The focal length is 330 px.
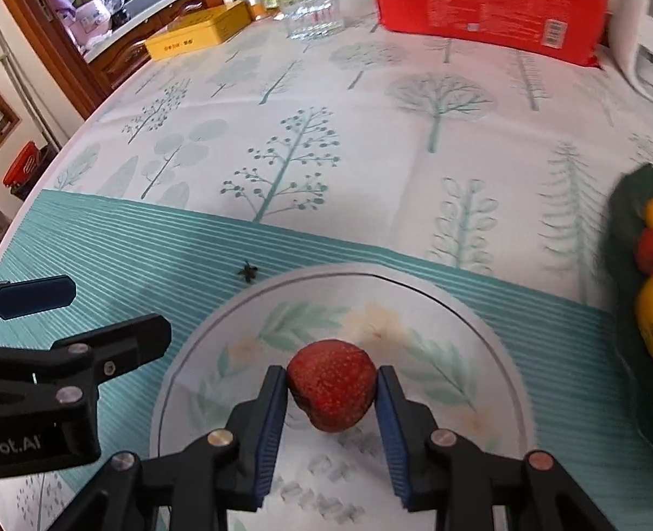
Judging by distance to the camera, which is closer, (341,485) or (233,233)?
(341,485)

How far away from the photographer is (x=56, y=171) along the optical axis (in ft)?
1.169

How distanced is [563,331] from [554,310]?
1.3 centimetres

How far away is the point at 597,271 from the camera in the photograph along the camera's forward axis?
0.499ft

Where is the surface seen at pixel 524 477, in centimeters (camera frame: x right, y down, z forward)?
(4.8, 5.0, 5.7)

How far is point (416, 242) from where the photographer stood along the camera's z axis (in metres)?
0.184

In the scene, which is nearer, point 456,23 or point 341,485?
point 341,485

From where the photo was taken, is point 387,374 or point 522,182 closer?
point 387,374

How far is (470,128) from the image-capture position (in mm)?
225

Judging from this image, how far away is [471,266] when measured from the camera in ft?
0.560

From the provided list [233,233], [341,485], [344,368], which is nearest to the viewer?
[344,368]

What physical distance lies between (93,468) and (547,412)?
27.3 cm

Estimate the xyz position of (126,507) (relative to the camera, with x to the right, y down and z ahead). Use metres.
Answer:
(-0.043, 0.050, 0.047)

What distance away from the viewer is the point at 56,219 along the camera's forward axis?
0.287m

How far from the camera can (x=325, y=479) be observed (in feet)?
0.431

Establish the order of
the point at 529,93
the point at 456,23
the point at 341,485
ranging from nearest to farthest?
the point at 341,485 < the point at 529,93 < the point at 456,23

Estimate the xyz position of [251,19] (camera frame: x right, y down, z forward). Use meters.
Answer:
(-0.134, -0.440, 0.461)

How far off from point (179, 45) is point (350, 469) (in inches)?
24.74

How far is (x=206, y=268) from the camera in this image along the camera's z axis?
203 millimetres

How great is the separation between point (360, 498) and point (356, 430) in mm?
33

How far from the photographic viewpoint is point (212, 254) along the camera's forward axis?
0.208m

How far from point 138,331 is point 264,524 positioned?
110 mm

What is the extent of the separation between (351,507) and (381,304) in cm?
10.4
